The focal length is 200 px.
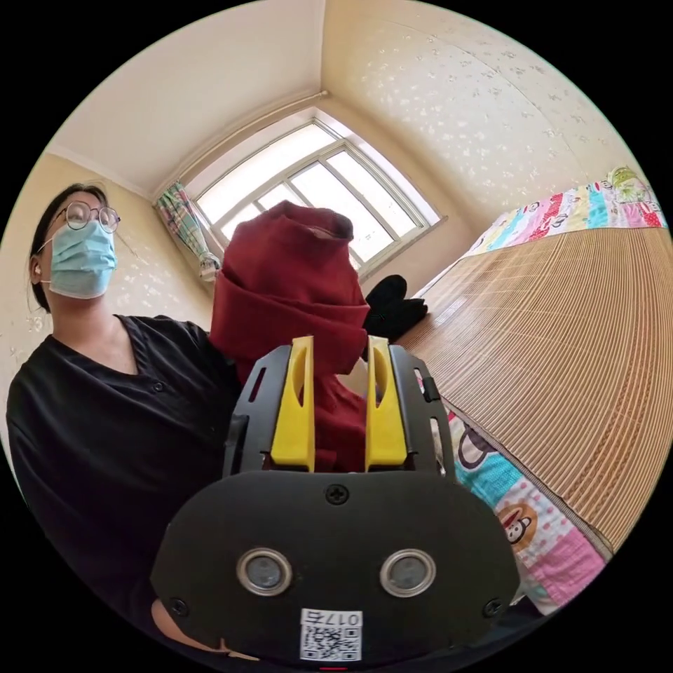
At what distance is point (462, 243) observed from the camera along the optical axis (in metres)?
1.52

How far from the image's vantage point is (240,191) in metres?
1.62

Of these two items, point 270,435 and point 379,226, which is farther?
point 379,226

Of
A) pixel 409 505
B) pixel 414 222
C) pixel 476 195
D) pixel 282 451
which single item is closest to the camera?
pixel 409 505

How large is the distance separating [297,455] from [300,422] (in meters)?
0.01

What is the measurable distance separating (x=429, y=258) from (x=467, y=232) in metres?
0.55

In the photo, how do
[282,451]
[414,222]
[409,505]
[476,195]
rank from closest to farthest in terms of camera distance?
1. [409,505]
2. [282,451]
3. [476,195]
4. [414,222]

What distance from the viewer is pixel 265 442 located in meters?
0.06

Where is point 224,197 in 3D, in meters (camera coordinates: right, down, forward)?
(-1.241, -1.622, 1.619)

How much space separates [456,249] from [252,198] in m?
2.12

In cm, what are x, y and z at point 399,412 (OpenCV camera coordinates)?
(2.5, 2.8, 7.4)

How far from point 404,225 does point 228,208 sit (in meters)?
1.89

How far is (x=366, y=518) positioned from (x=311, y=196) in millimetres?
2252

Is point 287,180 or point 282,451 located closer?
point 282,451

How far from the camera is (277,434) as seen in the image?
2.61 inches

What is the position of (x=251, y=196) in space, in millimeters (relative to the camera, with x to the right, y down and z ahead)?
(-895, -1545, 1621)

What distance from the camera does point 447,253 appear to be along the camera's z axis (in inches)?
61.23

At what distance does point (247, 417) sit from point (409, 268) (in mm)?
1838

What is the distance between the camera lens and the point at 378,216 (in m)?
1.70

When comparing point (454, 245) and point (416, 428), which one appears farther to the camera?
point (454, 245)

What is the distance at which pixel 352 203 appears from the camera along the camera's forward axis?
66.35 inches

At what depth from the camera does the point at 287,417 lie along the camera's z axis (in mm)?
72

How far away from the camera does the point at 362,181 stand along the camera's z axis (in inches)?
64.77
